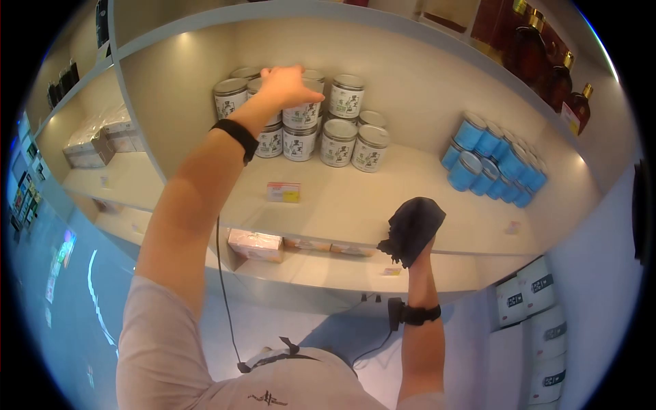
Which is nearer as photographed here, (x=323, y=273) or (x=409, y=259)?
(x=409, y=259)

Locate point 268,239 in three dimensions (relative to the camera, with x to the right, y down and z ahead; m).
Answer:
(-0.185, 0.084, 0.636)

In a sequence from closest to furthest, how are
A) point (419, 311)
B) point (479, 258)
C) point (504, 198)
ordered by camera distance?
point (419, 311) → point (504, 198) → point (479, 258)

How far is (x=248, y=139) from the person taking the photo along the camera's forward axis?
0.874ft

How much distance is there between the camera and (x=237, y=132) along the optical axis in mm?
257

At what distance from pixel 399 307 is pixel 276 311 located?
3.505 ft

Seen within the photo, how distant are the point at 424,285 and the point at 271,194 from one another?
362 mm

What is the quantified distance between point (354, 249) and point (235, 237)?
41.5 cm

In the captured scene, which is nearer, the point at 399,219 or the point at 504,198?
the point at 399,219

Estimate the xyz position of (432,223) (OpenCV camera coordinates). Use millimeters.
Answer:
(186, 20, 343)

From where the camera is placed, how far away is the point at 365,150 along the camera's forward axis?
0.483 metres

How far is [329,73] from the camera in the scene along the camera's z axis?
1.513 ft

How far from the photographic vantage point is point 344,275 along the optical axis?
0.763 m

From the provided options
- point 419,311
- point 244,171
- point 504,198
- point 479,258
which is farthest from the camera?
point 479,258

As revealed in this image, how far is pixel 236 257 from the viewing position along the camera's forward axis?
700 millimetres

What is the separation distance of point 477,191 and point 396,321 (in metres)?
0.479

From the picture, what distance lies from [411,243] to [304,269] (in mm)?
499

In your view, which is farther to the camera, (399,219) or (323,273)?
(323,273)

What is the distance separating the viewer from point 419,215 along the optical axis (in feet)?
1.172

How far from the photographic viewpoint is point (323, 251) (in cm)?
77.5

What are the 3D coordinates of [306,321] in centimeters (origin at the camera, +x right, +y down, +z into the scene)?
(-15.4, 75.3, 132.4)

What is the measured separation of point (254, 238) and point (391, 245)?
0.430 meters

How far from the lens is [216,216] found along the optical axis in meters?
0.242
